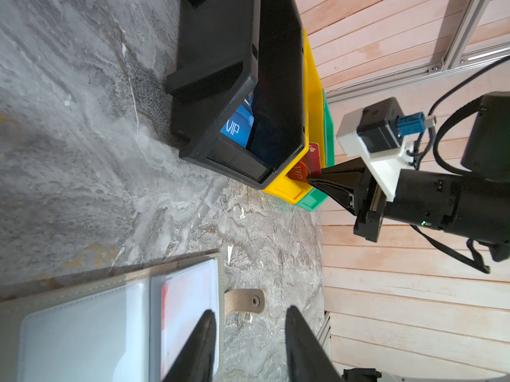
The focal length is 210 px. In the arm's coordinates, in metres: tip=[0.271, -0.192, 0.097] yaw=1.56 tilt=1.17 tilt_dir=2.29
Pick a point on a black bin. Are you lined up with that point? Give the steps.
Black bin: pixel (240, 41)
Spot straight below the gripper: (134, 299)
Gap right in the picture ≈ 0.007 m
Gap up in the picture ≈ 0.146 m
Picture right, in the arm's axes = (cos(yaw), sin(yaw)) = (cos(1.56), sin(1.56)) = (0.011, 1.000)
Picture up, in the arm's axes = (-sin(yaw), cos(yaw)) = (-1.000, 0.011)
Move = gap right × picture right + gap up × picture up = 0.007 × (0.011, 1.000) + 0.146 × (-1.000, 0.011) = (-0.146, 0.009) m
New position = tip + move = (0.271, -0.192) + (-0.146, 0.009) = (0.125, -0.183) m
Distance to move = √((-0.146)² + 0.009²) = 0.146 m
Lined up (within 0.02 m)? 0.146 ≥ 0.02, so no
